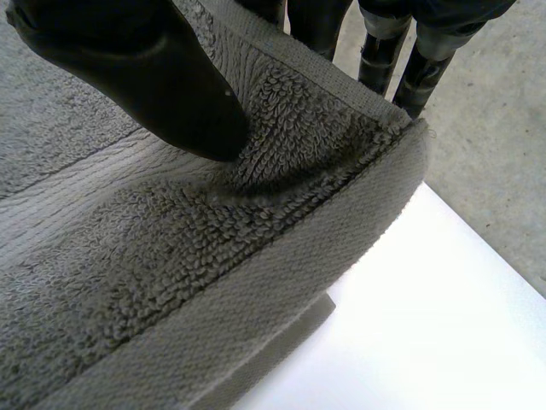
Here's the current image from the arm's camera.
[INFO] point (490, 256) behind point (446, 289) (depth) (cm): 11.8
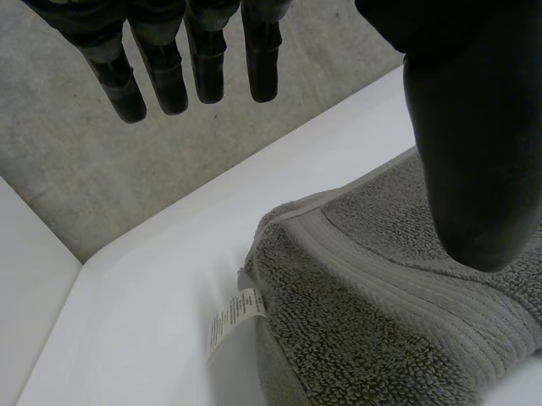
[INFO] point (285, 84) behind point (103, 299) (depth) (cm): 22.9
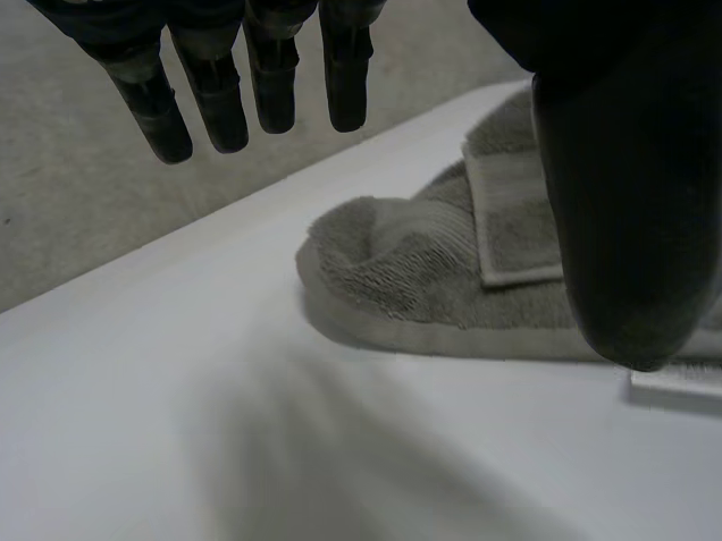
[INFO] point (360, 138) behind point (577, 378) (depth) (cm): 59.8
